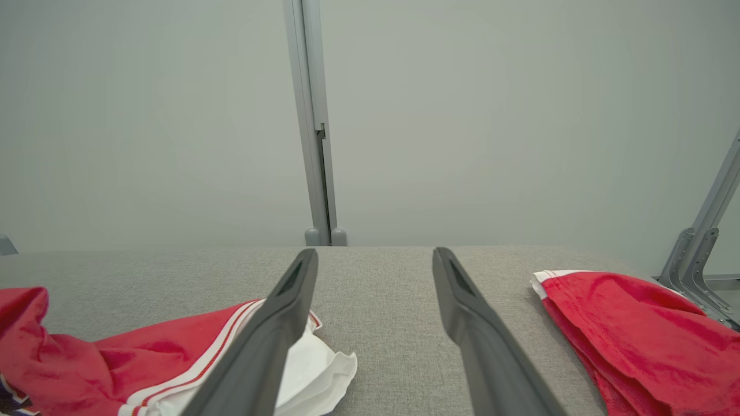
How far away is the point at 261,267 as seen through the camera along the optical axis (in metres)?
0.37

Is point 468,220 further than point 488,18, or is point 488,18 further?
point 468,220

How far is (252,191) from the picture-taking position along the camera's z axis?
27.55 inches

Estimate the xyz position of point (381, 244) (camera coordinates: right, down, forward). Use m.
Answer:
(0.034, 0.097, 0.743)

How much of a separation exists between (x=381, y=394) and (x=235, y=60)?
2.109 ft

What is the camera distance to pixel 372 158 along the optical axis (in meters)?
0.65

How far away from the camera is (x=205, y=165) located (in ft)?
2.22

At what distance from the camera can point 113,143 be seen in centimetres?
66.3

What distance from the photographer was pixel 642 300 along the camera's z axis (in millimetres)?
251

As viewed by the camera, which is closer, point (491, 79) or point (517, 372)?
point (517, 372)

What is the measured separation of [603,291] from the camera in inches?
9.58

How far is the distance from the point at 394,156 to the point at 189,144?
47.5cm

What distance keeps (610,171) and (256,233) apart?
86.6 centimetres

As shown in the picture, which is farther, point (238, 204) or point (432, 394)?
point (238, 204)

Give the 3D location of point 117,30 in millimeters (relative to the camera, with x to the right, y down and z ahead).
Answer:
(-514, -362, 559)

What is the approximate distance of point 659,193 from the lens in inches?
25.57

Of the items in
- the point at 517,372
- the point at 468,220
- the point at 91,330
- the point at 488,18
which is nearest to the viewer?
the point at 517,372

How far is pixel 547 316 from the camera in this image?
0.27m

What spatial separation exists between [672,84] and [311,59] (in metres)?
0.75

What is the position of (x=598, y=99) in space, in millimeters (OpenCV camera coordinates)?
(479, -223, 576)

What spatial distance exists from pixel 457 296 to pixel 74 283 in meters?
0.52

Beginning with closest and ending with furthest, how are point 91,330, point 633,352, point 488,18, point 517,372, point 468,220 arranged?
point 517,372, point 633,352, point 91,330, point 488,18, point 468,220

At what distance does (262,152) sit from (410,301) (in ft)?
1.69
